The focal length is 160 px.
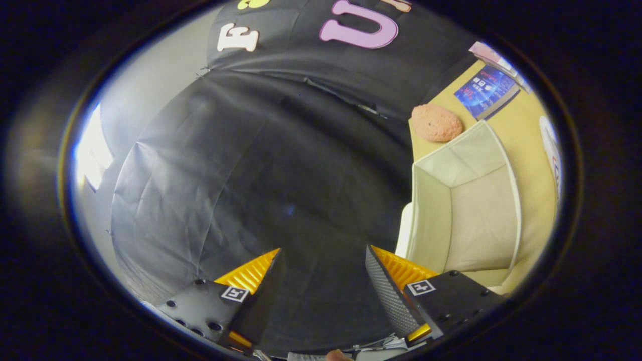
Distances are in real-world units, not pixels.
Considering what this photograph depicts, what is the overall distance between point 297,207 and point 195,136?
0.508 meters

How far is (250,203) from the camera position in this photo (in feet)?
1.546

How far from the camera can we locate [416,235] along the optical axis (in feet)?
0.787

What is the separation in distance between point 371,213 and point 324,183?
0.214m

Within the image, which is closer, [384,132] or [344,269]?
[344,269]

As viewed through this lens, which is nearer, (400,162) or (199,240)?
(199,240)

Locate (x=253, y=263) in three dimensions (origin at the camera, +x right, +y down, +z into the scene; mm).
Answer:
(-54, 67, 103)

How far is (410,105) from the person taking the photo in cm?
63.8

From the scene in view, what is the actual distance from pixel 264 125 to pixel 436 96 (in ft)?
2.566

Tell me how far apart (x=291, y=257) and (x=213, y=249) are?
0.262 meters

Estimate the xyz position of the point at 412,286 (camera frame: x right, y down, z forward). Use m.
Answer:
(0.047, 0.061, 0.064)

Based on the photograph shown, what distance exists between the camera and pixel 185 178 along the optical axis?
421 mm

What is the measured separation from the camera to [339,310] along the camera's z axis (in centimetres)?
43.1

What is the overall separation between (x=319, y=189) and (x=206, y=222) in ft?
1.320

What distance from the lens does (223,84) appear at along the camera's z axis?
0.540m

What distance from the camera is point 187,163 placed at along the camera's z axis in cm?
43.2

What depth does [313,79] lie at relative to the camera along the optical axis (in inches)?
25.11

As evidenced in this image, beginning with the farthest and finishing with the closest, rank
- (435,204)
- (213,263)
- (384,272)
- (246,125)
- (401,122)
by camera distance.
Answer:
1. (401,122)
2. (246,125)
3. (213,263)
4. (435,204)
5. (384,272)

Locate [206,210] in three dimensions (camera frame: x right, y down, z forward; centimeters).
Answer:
(-38.2, 8.6, 42.4)

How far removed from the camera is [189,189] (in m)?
0.419

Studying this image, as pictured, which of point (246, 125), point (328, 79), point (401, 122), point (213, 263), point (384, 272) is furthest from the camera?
point (401, 122)

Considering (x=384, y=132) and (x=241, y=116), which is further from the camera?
(x=384, y=132)

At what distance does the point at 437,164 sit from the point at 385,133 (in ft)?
1.692
